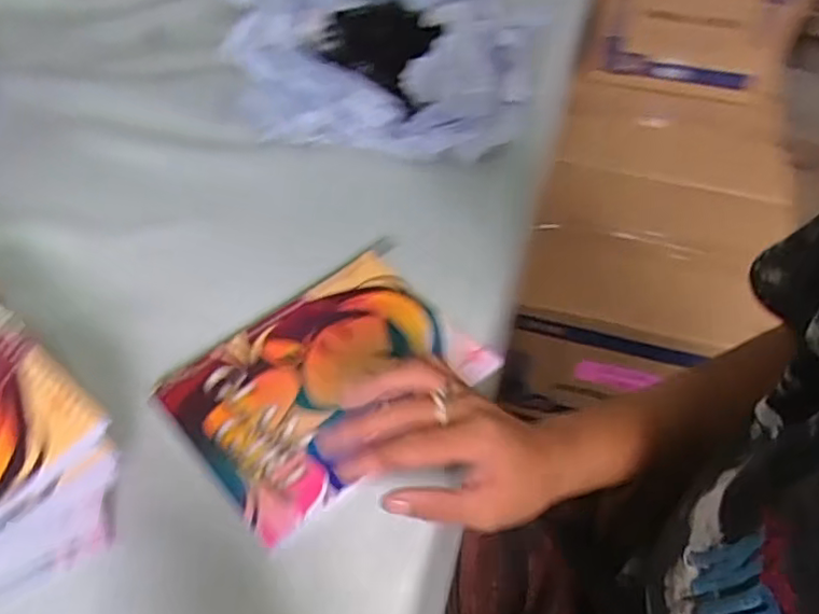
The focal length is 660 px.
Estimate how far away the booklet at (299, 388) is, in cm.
46.1
